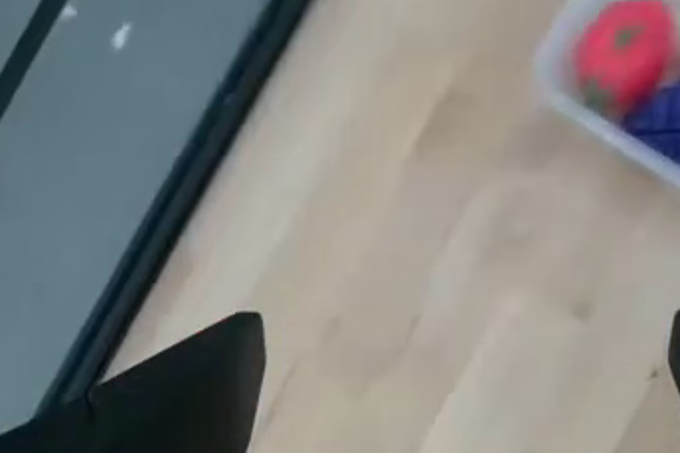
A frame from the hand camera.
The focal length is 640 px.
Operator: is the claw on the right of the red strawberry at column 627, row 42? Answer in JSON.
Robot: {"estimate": false}
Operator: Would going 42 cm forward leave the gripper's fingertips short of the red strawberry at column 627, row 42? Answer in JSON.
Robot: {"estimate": false}
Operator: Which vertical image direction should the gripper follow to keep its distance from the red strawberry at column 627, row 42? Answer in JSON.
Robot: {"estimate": "down"}
